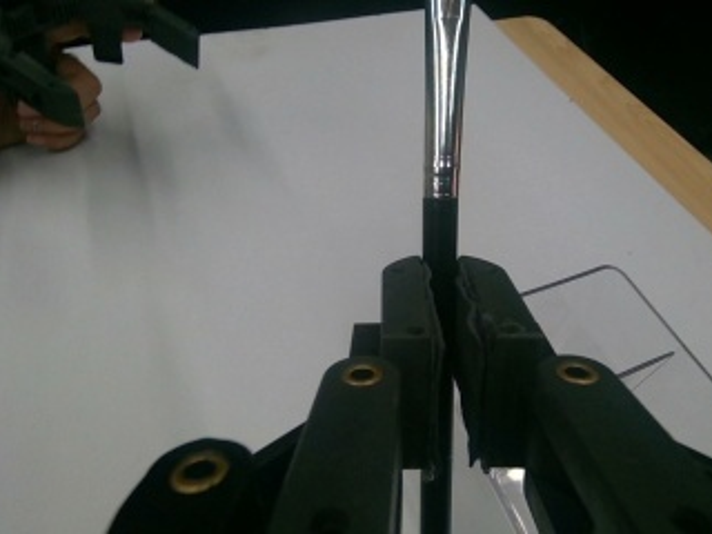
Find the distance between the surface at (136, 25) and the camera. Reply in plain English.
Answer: Roughly 32 centimetres.
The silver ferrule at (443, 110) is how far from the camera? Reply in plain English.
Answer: Maybe 8 centimetres.
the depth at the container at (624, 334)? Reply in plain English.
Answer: The depth is 23 centimetres.
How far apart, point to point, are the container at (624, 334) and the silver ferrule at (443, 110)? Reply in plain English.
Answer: Around 20 centimetres, point to point.
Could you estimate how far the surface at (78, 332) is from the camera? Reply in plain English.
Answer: Maybe 29 centimetres.
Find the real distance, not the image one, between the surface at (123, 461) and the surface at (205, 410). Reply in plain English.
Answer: Approximately 4 centimetres.
